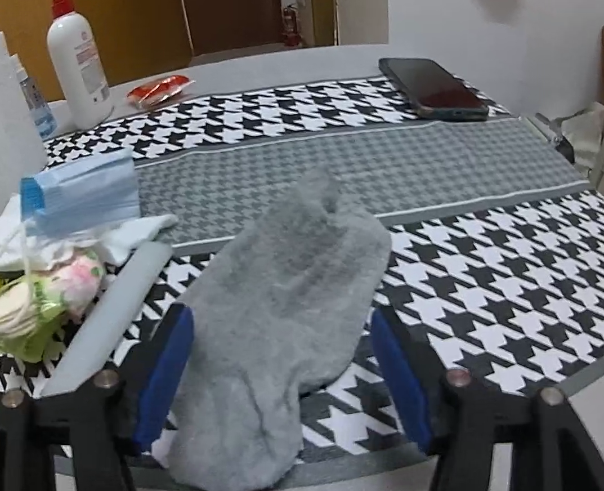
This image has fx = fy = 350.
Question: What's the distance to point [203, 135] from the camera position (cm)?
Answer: The camera is separated from point [203, 135] by 28.9 centimetres.

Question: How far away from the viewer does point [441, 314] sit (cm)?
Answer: In this image, the depth of point [441, 314] is roughly 15.2 centimetres.

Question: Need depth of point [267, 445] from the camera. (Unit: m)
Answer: The camera is separated from point [267, 445] by 0.111 metres.

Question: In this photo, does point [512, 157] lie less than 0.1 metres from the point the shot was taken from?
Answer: no

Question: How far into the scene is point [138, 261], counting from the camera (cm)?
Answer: From where the picture was taken, point [138, 261] is about 17.5 centimetres away.

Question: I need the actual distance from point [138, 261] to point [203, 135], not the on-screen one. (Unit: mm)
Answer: The distance of point [138, 261] from point [203, 135] is about 156 millimetres.

